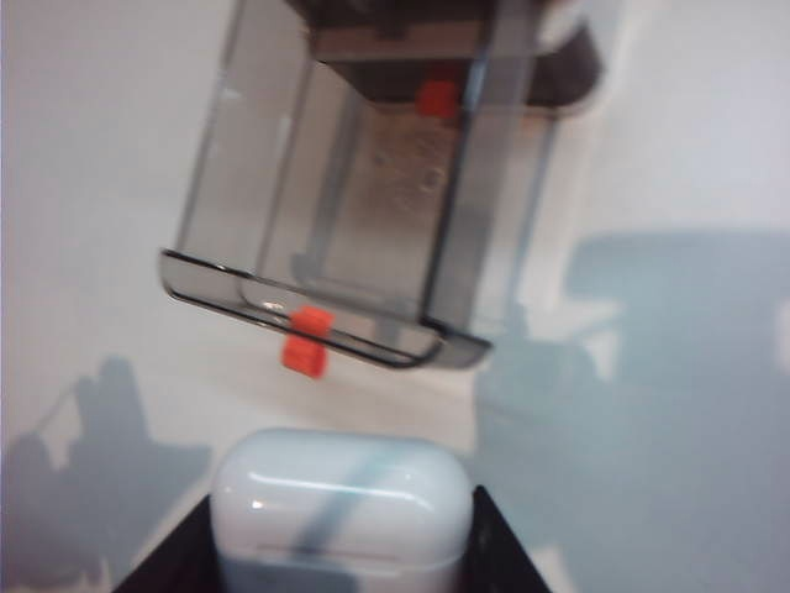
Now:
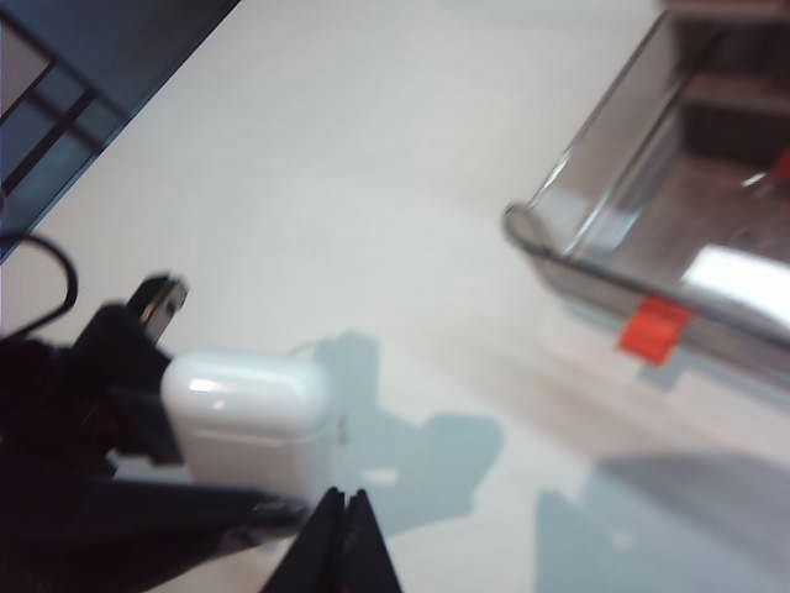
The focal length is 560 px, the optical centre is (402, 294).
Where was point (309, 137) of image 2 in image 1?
[52, 165]
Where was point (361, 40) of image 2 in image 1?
[70, 34]
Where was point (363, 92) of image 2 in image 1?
[87, 97]
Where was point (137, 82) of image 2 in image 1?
out of view
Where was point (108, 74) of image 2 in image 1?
out of view
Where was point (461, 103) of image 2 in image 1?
[175, 87]
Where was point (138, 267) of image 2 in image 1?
out of view
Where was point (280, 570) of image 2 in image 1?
on the gripper
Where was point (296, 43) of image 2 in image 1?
[14, 55]
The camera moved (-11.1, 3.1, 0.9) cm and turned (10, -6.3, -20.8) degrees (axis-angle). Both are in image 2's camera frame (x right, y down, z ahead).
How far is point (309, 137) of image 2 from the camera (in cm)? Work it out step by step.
Match in image 1: (52, 165)
Lens distortion: small
With the camera's turn undone = (52, 165) rotated by (-10, 6.3, 20.8) degrees = (187, 173)
Disparity in x = 187 - 309 = -122 px
Pixels from centre = 187 - 402 = -215 px
Depth = (focal length * move right - pixels from centre * move ahead) / disparity = (560 * (-11.1) - (-215) * 0.9) / (-122) = (-6216 - (-193.5)) / (-122) = -6022.5 / (-122) = 49.4 cm
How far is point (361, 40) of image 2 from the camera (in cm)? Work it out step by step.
Match in image 1: (70, 34)
Lens distortion: small
With the camera's turn undone = (70, 34) rotated by (-10, 6.3, 20.8) degrees = (250, 75)
Disparity in x = 250 - 361 = -111 px
Pixels from centre = 250 - 402 = -152 px
Depth = (focal length * move right - pixels from centre * move ahead) / disparity = (560 * (-11.1) - (-152) * 0.9) / (-111) = (-6216 - (-136.8)) / (-111) = -6079.2 / (-111) = 54.8 cm
